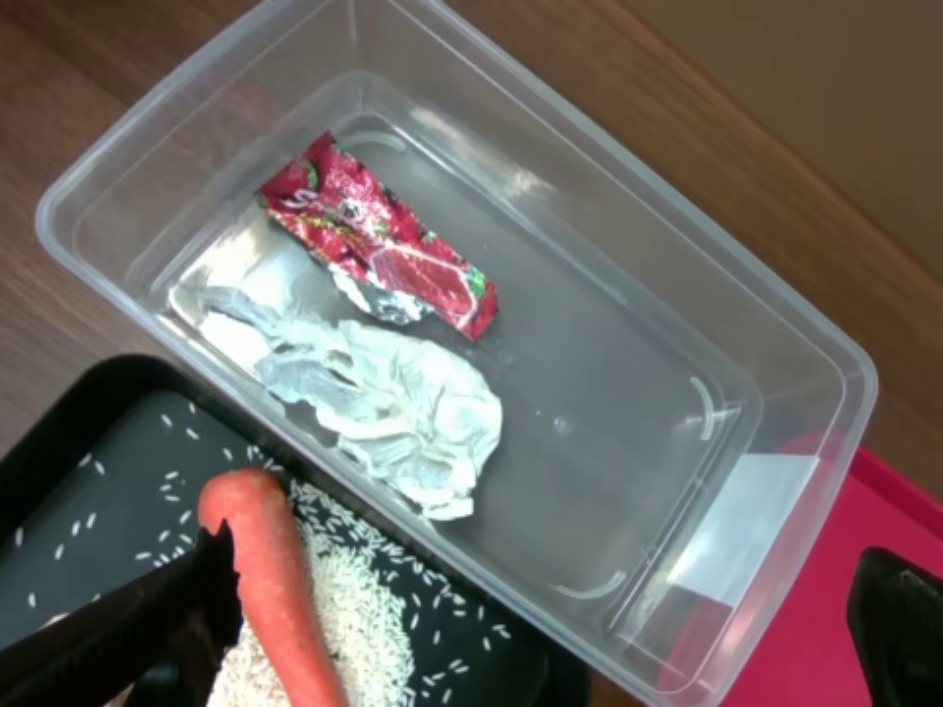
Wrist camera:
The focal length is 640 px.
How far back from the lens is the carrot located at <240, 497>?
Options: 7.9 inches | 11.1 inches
11.1 inches
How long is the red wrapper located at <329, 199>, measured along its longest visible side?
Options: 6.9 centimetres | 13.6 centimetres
13.6 centimetres
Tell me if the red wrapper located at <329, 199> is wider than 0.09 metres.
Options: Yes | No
No
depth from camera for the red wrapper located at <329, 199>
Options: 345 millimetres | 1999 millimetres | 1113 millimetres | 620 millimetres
345 millimetres
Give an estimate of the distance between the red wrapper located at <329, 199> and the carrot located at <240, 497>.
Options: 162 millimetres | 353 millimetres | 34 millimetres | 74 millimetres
162 millimetres
